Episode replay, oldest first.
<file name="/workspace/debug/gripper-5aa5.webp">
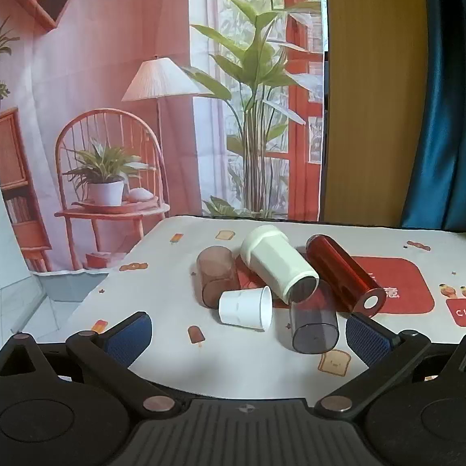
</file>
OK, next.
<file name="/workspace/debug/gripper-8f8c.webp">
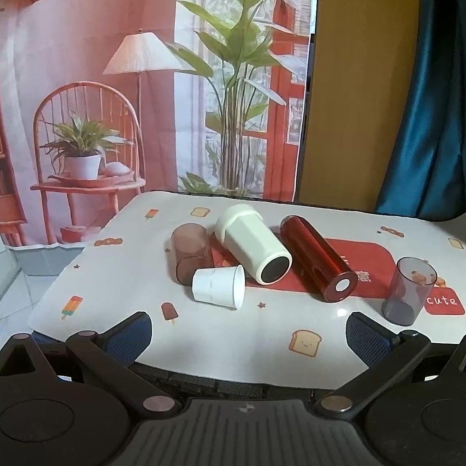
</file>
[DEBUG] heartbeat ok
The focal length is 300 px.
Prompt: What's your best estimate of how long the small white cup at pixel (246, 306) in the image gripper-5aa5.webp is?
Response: 8.0 centimeters

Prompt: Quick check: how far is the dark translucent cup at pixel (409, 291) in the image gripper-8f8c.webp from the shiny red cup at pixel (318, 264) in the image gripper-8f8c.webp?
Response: 15.4 centimeters

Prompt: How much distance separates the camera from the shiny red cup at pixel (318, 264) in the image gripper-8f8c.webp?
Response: 48.0 centimeters

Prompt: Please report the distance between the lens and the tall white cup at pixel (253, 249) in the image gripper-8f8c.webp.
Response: 47.5 centimeters

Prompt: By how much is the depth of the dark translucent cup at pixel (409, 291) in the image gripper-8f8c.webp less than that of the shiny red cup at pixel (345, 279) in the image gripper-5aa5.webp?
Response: 8.0 centimeters

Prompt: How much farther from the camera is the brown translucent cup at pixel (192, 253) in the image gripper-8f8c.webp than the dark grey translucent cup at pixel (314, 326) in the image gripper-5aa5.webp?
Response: 8.2 centimeters

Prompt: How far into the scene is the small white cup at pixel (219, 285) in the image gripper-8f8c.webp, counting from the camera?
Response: 42.1 centimeters

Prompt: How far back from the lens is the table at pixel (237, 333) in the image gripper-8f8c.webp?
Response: 40.9 centimeters

